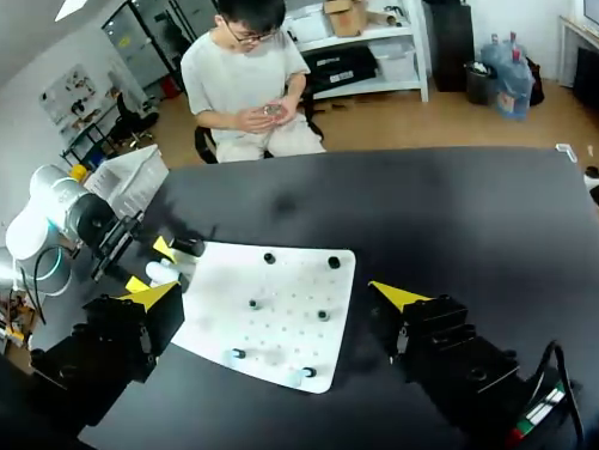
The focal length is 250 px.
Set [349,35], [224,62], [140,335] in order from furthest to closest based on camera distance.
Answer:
[349,35]
[224,62]
[140,335]

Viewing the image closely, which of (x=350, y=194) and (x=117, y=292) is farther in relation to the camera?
(x=117, y=292)

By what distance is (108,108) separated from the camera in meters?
3.22

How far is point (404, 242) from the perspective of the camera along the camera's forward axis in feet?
0.89

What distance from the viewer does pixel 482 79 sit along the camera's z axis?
1176 mm

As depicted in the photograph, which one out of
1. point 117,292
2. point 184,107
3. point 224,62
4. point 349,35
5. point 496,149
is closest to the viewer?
point 496,149

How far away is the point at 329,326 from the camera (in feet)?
0.80

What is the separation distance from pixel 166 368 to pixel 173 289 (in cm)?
26.0

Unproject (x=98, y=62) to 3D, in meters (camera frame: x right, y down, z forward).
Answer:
(-3.678, -2.887, 2.801)

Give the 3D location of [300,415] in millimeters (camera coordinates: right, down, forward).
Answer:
(5, 189, 198)

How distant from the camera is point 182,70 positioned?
0.77 meters

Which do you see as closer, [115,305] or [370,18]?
[115,305]

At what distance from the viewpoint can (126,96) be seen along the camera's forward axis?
3.51 metres

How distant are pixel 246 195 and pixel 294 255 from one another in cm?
15.7

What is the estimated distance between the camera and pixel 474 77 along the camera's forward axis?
122.4 cm

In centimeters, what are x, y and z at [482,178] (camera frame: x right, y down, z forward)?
(25.1, -5.5, 27.5)

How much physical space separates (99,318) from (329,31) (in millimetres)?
1862

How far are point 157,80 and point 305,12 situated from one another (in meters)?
3.91

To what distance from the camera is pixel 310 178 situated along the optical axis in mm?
382

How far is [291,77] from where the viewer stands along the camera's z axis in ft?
3.08

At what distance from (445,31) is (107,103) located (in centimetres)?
508.0

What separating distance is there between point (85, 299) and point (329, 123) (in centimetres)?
177.6

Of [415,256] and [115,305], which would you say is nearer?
[115,305]
